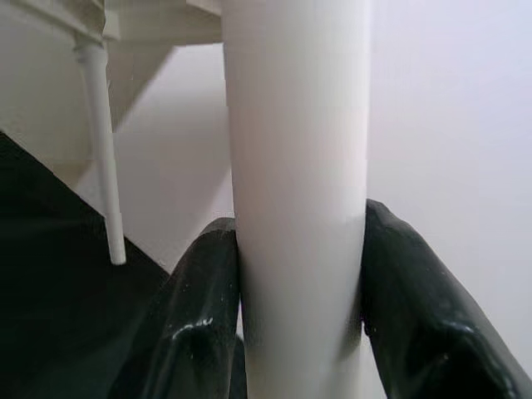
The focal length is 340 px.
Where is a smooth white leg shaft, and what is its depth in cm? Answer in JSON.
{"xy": [298, 53], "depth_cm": 6.4}
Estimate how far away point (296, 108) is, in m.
0.066
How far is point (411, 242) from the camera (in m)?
0.069
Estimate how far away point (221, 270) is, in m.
0.070
